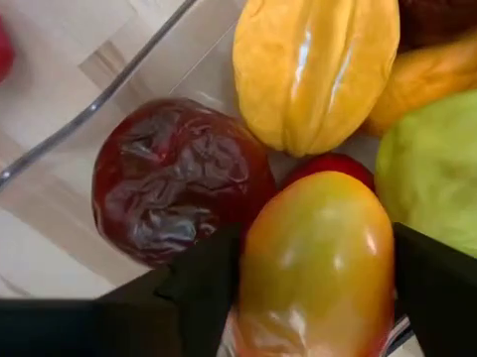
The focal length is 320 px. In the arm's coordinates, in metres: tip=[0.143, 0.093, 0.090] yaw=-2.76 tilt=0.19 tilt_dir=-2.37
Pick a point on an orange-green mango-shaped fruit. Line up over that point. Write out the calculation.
Orange-green mango-shaped fruit: at (315, 267)
Spot straight below the gripper: (315, 234)
Gap right in the picture ≈ -0.007 m
Gap up in the picture ≈ 0.003 m
Picture right, in the arm's axes = (cos(yaw), sin(yaw)) = (cos(-2.76), sin(-2.76)) = (-0.928, -0.372)
Picture up, in the arm's axes = (-sin(yaw), cos(yaw)) = (0.372, -0.928)
Move = gap right × picture right + gap up × picture up = -0.007 × (-0.928, -0.372) + 0.003 × (0.372, -0.928) = (0.008, 0.000) m
Target = tip + move = (0.143, 0.093) + (0.008, 0.000) = (0.151, 0.093) m
Distance to move = √(0.008² + 0.000²) = 0.008 m
Lined up to begin with (within 0.02 m)? 0.008 < 0.02, so yes
